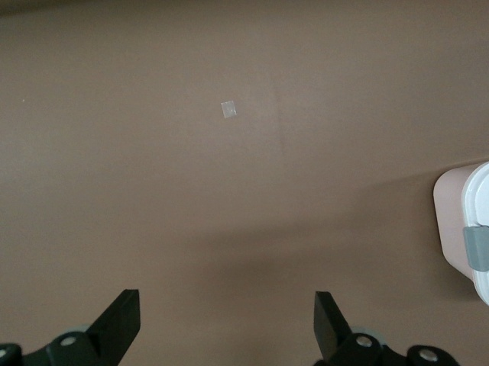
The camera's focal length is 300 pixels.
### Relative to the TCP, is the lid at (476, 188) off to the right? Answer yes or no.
yes

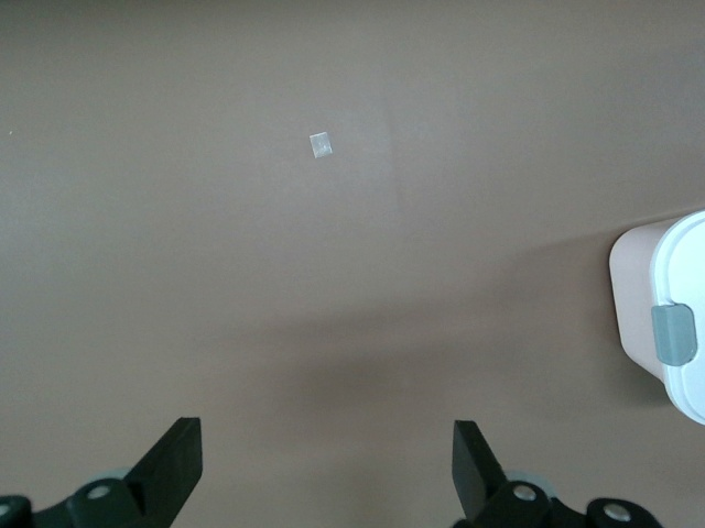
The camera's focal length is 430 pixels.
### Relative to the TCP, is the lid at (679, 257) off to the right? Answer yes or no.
yes

